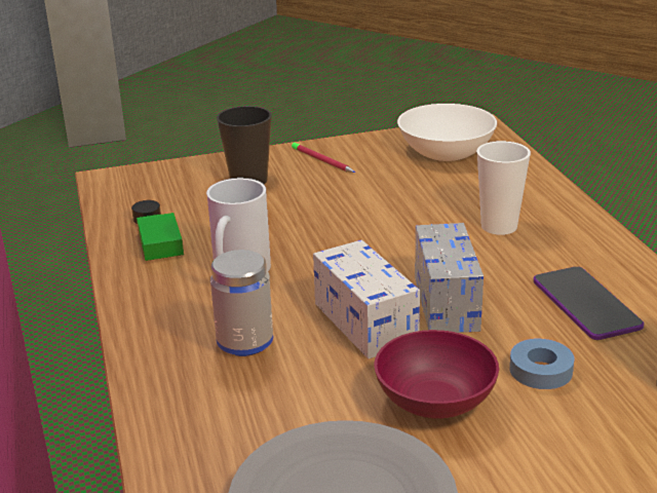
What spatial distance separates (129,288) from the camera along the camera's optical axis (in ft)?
4.23

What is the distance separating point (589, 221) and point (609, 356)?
1.071 ft

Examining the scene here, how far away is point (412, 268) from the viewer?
51.68 inches

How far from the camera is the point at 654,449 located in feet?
3.26

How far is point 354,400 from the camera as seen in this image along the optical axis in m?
1.08

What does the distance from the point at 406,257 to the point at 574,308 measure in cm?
24.0

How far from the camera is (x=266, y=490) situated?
94.7 centimetres

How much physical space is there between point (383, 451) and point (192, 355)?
0.28 meters

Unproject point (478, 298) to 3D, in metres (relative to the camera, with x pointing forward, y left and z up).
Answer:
(1.158, -0.172, -0.059)

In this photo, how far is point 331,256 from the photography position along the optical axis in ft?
3.94

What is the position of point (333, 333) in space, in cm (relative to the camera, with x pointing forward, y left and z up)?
(118.8, -0.5, -10.2)

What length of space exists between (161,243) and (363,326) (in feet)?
1.15

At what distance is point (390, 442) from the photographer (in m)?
0.99

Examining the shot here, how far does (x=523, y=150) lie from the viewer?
1.37 m

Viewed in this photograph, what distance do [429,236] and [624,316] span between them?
246mm

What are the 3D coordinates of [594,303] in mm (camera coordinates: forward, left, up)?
(1212, -319, -68)

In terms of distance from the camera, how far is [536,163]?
62.31 inches
